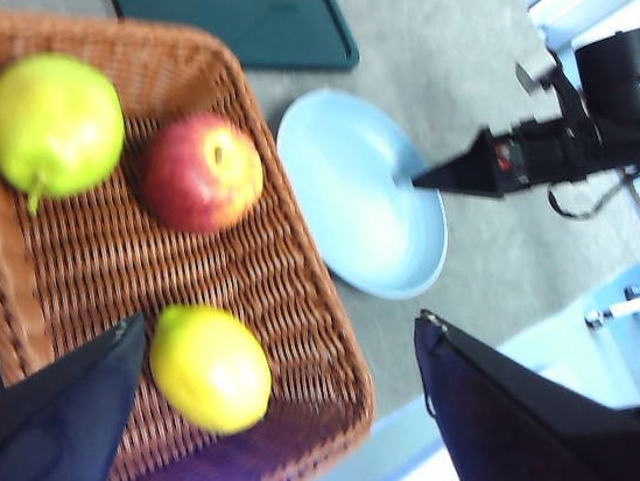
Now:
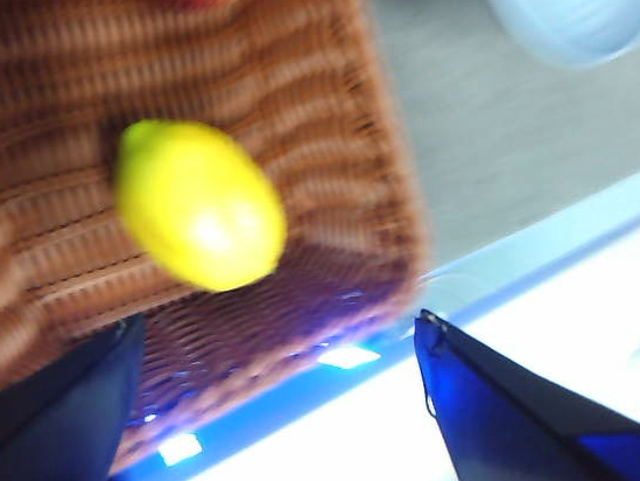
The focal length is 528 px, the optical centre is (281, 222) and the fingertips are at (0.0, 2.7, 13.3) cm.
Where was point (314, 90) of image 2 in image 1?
[283, 280]
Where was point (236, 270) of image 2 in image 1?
[241, 409]
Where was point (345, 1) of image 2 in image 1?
[300, 222]
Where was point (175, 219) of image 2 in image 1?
[199, 370]
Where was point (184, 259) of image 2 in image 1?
[205, 401]
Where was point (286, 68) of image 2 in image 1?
[263, 266]
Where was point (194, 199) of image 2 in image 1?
[213, 355]
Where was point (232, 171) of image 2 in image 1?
[237, 335]
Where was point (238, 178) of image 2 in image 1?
[241, 340]
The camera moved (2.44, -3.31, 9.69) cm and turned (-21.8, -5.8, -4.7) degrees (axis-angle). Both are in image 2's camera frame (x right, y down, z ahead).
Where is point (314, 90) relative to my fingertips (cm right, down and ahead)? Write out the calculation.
In image 1: (283, 280)
Lens distortion: small
Corrected for the turn = (283, 280) rotated by (21.8, 5.8, 4.7) degrees = (342, 77)
Shift in x = 342 − 314 = 28 px
Pixels from centre = 342 − 281 = 61 px
Depth = (focal length × move right − pixels from centre × move ahead) / shift = (528 × 2.44 − 61 × 9.69) / 28 = (1288.32 − 591.09) / 28 = 697.23 / 28 = 24.9 cm
Right of the camera = (x − centre x) × depth / focal length = (314 − 281) × 24.9 / 528 = 1.6 cm
Down from the camera = (y − centre y) × depth / focal length = (90 − 222) × 24.9 / 528 = -6.2 cm
From the fingertips = (right, down, depth) − fingertips = (1.6, -6.2, 24.9) − (0.0, 2.7, 13.3) = (1.6, -8.9, 11.6) cm
Between the fingers? no
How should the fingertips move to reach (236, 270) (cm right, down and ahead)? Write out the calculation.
In image 1: (241, 409)
Lens distortion: small
Corrected for the turn = (241, 409) rotated by (21.8, 5.8, 4.7) degrees = (290, 199)
Shift in y = 199 − 270 = -71 px
Pixels from centre = 199 − 222 = -23 px
Depth = (focal length × move down − pixels from centre × move ahead) / shift = (528 × (-3.31) − (-23) × 9.69) / (-71) = (-1747.68 − (-222.87)) / (-71) = -1524.81 / (-71) = 21.5 cm
Right of the camera = (x − centre x) × depth / focal length = (236 − 281) × 21.5 / 528 = -1.8 cm
Down from the camera = (y − centre y) × depth / focal length = (270 − 222) × 21.5 / 528 = 2.0 cm
From the fingertips = (right, down, depth) − fingertips = (-1.8, 2.0, 21.5) − (0.0, 2.7, 13.3) = (-1.8, -0.7, 8.2) cm
Between the fingers? no
